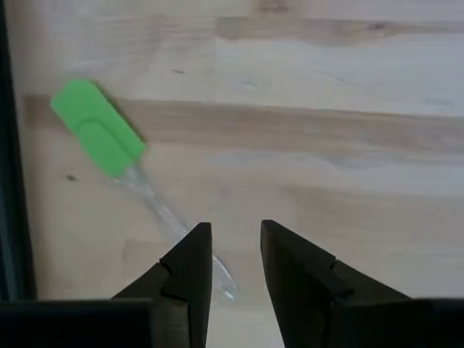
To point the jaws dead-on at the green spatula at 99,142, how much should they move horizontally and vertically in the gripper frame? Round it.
You'd go 8 centimeters left and 0 centimeters up.
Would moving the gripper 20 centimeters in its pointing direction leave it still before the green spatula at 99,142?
no
